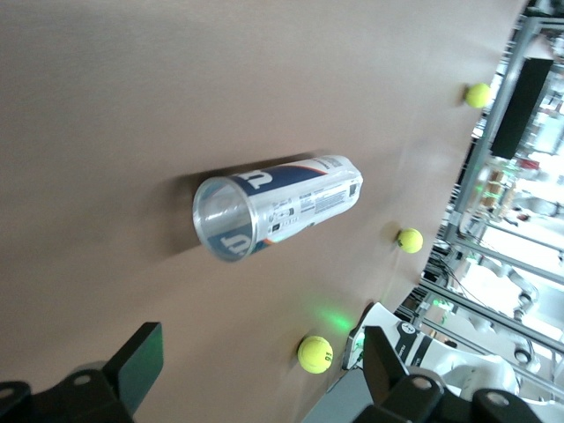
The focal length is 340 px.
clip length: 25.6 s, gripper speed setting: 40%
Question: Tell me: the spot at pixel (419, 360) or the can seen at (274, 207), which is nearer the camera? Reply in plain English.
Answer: The can seen at (274, 207) sits closer.

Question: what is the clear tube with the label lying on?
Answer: it's lying on a plain, flat tan surface.

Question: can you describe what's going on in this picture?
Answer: a clear tube with a white and blue label lies on its side on a plain tan surface, with a few yellow-green balls scattered around. black gripper fingers poke in at the bottom, and part of a white robot arm is at the lower right. the background is a bright, cluttered room with metal frames.

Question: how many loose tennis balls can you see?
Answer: three

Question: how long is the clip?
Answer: the clip is 25.6 s long.

